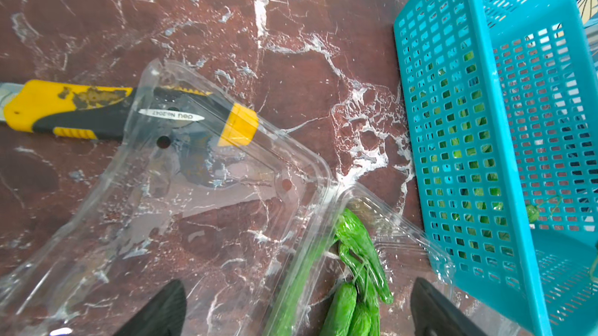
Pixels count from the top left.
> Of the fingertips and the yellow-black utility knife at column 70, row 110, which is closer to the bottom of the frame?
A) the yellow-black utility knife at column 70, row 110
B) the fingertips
B
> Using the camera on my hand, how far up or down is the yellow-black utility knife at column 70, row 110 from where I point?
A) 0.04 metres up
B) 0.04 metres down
A
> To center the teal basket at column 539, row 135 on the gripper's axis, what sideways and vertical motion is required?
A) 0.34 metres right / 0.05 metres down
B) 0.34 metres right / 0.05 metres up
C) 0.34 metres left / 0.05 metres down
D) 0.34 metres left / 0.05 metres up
A
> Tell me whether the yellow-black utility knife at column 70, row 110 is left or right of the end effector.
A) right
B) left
B
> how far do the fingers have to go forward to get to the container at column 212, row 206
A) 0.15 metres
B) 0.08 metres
B
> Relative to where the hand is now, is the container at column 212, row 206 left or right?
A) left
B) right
A
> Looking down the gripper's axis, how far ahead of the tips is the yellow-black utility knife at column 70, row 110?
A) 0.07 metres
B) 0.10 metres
A
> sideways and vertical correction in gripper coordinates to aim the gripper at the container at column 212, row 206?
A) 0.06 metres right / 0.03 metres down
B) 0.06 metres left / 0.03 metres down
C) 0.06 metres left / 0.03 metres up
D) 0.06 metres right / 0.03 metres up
B
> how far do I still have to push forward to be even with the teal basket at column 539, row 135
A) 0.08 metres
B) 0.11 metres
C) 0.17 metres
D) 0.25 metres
D
